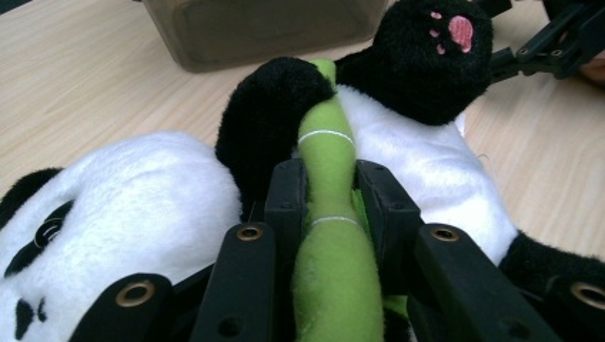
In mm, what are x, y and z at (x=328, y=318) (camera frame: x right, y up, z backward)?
(5, -30, -62)

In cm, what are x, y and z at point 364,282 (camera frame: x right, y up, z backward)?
(1.4, -2.5, -7.0)

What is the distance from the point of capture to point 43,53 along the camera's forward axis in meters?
0.292

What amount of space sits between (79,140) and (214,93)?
4.33 inches

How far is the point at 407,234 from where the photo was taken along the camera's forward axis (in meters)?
0.078

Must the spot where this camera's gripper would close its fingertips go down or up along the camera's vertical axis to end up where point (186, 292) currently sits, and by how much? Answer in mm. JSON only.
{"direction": "down", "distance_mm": 19}

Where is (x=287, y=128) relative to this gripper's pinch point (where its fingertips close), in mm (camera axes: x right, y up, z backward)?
(-17, 27, -31)

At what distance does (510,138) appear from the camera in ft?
0.790

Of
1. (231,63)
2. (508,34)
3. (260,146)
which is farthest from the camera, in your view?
(508,34)

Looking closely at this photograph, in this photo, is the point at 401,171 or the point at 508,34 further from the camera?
the point at 508,34

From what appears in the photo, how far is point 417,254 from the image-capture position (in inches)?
2.83

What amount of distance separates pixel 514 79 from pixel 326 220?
281 millimetres

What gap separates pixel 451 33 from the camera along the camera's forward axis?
0.430 feet

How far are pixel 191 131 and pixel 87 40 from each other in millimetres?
169

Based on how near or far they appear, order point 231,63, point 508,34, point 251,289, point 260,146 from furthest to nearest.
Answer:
point 508,34 → point 231,63 → point 260,146 → point 251,289

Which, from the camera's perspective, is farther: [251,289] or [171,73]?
[171,73]

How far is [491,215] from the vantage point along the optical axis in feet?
0.359

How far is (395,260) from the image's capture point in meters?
0.080

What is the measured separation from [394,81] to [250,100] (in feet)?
0.219

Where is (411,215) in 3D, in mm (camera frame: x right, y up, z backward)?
(27, -11, -77)

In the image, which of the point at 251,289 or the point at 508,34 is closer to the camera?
the point at 251,289

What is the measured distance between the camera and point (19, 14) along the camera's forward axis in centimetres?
32.5

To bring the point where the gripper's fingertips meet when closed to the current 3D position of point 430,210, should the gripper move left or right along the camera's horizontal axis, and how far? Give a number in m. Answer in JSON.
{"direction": "right", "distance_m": 0.034}

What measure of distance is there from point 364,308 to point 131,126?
9.56 inches

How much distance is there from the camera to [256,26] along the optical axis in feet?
0.827

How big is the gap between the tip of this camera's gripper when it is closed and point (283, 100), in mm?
50

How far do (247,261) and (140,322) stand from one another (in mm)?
21
